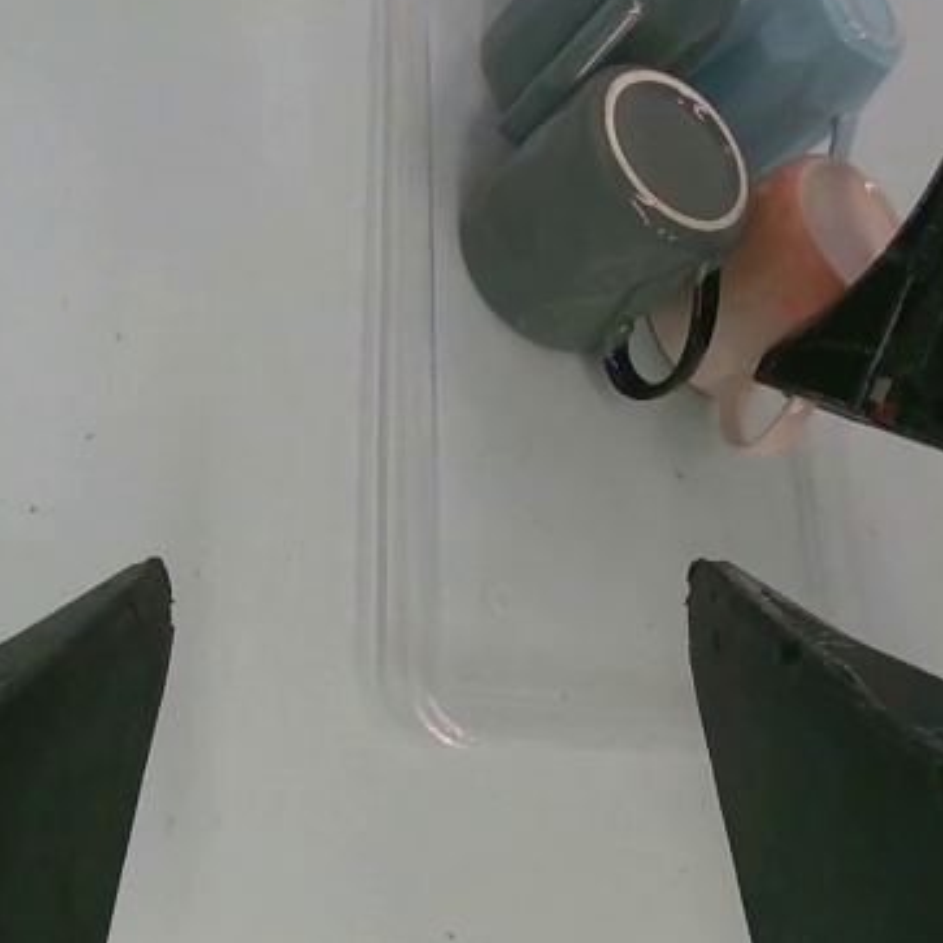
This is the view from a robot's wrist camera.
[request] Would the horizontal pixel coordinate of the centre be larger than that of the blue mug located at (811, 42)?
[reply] no
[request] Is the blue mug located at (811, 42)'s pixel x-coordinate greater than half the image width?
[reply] yes
